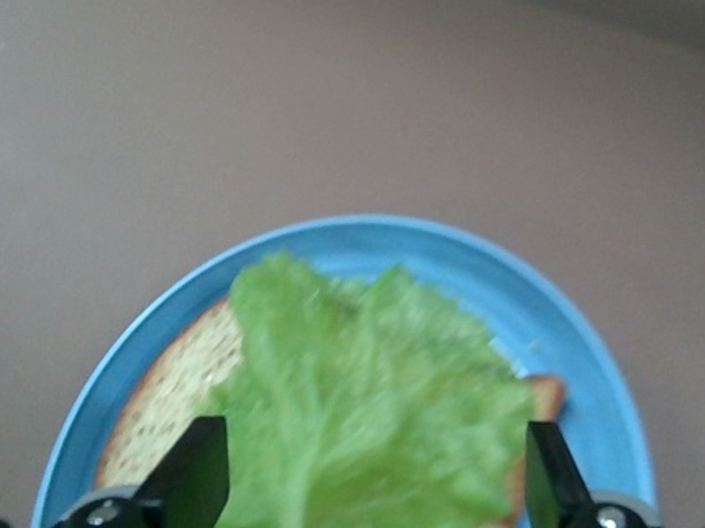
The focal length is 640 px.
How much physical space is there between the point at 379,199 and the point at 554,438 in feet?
0.56

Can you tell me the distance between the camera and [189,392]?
23.1 cm

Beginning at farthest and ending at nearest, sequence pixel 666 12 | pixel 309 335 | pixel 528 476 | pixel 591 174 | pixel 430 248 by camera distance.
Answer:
pixel 666 12, pixel 591 174, pixel 430 248, pixel 309 335, pixel 528 476

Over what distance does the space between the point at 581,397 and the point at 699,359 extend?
0.06 meters

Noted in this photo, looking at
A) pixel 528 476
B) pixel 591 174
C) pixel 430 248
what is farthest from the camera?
pixel 591 174

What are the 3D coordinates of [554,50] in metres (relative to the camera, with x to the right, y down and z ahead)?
(0.109, -0.115, 0.324)

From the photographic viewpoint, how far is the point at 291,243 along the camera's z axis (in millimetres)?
257

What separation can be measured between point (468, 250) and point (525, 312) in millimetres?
32

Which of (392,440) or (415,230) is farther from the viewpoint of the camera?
(415,230)

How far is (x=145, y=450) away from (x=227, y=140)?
0.16m

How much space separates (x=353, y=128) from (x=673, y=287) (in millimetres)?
168

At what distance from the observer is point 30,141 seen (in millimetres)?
351

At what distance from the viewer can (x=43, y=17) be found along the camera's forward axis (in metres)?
0.41

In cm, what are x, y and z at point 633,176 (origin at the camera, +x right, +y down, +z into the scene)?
(12.9, -4.0, 27.6)

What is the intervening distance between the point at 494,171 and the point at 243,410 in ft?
0.52

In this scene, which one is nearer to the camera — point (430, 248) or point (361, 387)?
point (361, 387)

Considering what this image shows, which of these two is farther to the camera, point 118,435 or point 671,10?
point 671,10

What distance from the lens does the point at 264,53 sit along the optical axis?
0.36m

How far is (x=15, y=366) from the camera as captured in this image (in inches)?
11.05

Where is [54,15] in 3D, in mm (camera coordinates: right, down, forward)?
(-187, -157, 409)

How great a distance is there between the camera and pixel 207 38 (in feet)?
1.23

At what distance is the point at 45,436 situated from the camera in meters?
0.26

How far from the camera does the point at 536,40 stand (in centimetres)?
33.0
